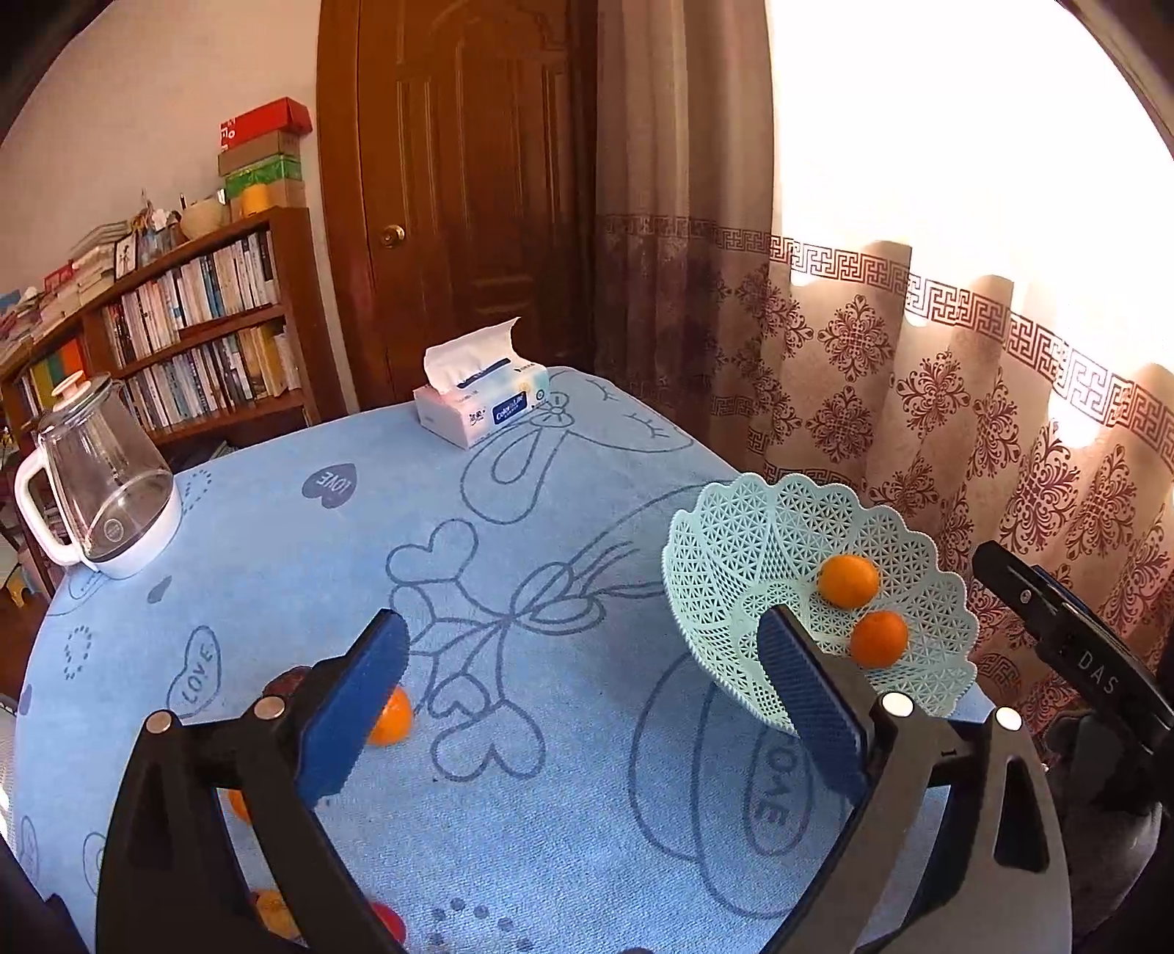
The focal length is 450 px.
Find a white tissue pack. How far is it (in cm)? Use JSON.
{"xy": [478, 389], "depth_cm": 45.1}
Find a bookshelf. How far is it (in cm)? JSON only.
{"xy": [258, 419], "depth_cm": 108.2}
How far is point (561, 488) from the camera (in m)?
0.393
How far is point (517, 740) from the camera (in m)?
0.215
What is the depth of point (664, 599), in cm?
29.6
